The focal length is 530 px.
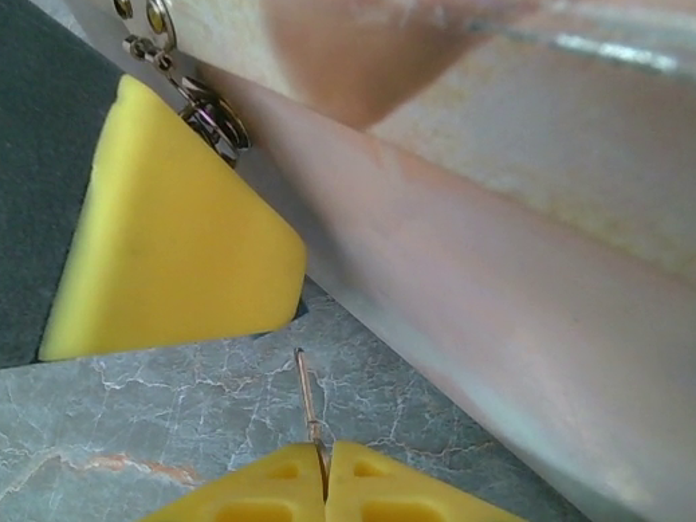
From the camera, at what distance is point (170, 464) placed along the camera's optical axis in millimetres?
176

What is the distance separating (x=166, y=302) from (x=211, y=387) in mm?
125

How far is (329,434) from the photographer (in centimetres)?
15.8

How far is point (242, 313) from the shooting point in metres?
0.080

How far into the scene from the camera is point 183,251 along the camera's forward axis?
70 millimetres

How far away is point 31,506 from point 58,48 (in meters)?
0.195

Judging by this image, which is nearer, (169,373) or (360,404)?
(360,404)

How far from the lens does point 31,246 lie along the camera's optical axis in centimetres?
5.9

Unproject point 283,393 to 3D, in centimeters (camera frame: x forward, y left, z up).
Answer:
(17.2, 2.1, -4.4)

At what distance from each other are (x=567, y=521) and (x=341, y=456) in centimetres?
7.4

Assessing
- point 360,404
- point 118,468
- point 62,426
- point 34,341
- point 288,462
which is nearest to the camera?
point 34,341

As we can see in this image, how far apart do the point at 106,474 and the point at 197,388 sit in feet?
0.150

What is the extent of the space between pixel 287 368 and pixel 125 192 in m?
0.121

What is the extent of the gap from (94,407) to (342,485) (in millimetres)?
165

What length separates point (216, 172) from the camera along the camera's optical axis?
73 millimetres

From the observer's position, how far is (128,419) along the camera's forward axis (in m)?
0.193

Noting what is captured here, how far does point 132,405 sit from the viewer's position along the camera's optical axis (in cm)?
19.5

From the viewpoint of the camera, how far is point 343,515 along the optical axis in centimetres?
6.7

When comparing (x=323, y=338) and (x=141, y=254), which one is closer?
(x=141, y=254)

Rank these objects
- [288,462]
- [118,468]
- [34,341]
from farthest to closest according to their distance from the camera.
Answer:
1. [118,468]
2. [288,462]
3. [34,341]

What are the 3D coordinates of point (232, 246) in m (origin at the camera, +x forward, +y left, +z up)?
(0.077, 0.017, 0.002)

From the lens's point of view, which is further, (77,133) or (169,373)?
(169,373)

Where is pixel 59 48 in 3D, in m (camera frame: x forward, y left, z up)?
(0.062, 0.035, 0.025)
